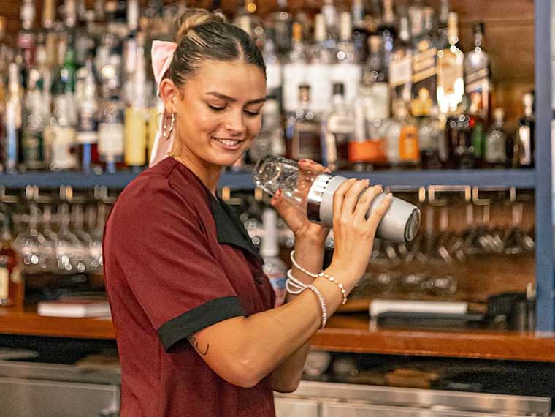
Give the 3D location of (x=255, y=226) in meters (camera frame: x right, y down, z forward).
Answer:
(-0.07, 0.06, 3.25)

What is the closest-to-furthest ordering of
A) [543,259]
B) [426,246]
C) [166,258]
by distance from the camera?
[166,258], [543,259], [426,246]

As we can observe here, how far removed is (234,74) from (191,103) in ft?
0.26

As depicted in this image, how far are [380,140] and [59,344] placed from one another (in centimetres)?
120

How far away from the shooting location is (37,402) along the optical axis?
291 cm

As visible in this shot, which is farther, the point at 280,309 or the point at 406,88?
the point at 406,88

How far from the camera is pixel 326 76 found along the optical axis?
3.09m

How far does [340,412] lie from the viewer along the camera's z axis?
258 cm

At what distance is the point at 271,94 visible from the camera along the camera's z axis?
3119 millimetres

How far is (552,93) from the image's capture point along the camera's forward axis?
2620mm

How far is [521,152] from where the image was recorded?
2.81 metres

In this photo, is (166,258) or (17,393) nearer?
(166,258)

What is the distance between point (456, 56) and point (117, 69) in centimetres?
109

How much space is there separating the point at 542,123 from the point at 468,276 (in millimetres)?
723

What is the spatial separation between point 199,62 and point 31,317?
171cm

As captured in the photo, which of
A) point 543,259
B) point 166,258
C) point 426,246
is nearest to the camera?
point 166,258

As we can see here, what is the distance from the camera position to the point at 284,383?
1.71 m

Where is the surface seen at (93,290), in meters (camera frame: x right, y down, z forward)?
(-0.62, 0.27, 3.43)

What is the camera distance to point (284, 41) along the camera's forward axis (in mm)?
3231

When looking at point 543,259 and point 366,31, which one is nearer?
point 543,259

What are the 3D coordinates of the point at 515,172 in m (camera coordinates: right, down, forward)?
(0.62, -0.09, 2.69)

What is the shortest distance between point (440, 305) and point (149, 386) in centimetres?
155

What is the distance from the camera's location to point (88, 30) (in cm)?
353
